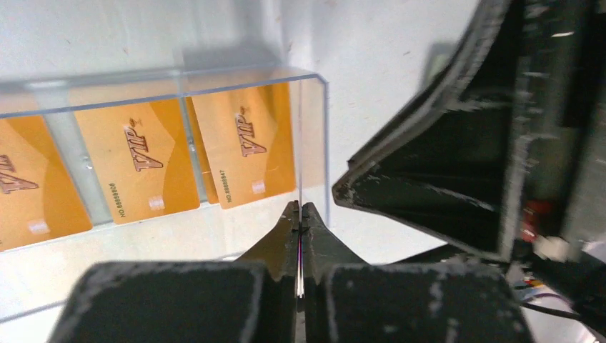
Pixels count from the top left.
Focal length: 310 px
How much reach is still needed along the approach axis to get level with the card at [43, 211]? Tell me briefly.
Looks like 12 mm.
can u tell if the card at [43, 211] is left or right of gripper
Tell me briefly.
Left, I think.
